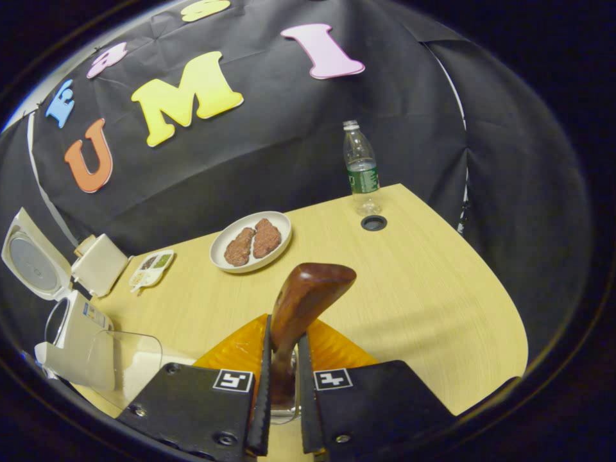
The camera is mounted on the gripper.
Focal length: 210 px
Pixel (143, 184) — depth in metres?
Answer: 0.535 m
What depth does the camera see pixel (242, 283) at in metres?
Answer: 0.355 m
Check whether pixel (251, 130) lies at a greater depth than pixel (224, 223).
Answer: No
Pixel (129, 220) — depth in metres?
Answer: 0.580 m
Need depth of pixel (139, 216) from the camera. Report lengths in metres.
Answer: 0.583 m
